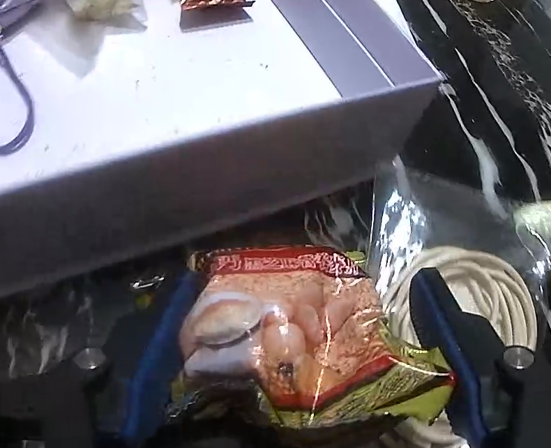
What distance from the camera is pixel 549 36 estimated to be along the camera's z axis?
0.997 ft

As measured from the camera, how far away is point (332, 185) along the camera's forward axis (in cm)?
17.6

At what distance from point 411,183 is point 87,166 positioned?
145mm

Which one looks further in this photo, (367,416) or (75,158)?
(75,158)

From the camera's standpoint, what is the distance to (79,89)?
0.18 metres

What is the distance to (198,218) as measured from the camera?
0.490 feet

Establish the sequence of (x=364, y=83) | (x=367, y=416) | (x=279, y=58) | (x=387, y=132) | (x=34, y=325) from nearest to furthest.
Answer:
(x=367, y=416), (x=34, y=325), (x=387, y=132), (x=364, y=83), (x=279, y=58)

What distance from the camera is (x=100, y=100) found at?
0.594ft

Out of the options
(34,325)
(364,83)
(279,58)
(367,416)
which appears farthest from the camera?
(279,58)

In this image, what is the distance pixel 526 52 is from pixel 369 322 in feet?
0.98

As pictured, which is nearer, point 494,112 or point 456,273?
point 456,273

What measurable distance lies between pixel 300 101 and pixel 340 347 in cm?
14.1

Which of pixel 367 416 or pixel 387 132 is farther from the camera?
pixel 387 132

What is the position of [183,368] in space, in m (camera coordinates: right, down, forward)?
(-0.022, 0.034, 0.096)

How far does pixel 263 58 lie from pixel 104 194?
5.19 inches

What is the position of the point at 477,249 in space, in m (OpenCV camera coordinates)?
(0.092, 0.014, 0.182)

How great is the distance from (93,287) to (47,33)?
14.8cm

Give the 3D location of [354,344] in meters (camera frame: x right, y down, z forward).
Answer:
(0.017, 0.027, 0.090)

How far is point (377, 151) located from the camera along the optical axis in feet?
0.56

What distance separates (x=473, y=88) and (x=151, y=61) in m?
0.19

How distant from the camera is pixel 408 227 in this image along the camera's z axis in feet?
0.59

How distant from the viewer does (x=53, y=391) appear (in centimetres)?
7.1

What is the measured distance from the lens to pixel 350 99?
0.13 metres
